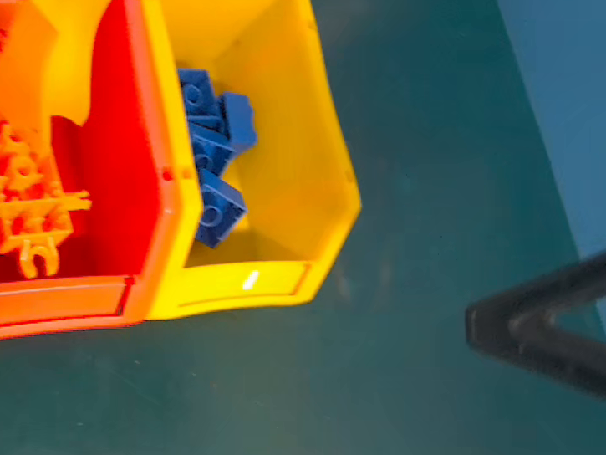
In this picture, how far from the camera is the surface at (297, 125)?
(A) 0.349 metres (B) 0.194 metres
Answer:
(A)
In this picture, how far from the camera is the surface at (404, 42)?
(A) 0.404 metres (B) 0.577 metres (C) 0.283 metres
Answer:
(B)
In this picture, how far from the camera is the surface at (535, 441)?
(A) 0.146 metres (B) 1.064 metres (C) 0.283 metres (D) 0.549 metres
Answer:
(D)
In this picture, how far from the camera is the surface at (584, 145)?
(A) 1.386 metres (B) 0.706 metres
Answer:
(B)
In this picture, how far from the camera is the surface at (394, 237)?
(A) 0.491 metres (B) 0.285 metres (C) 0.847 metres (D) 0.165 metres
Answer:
(A)
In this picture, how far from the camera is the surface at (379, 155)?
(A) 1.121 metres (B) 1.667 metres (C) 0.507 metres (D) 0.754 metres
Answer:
(C)
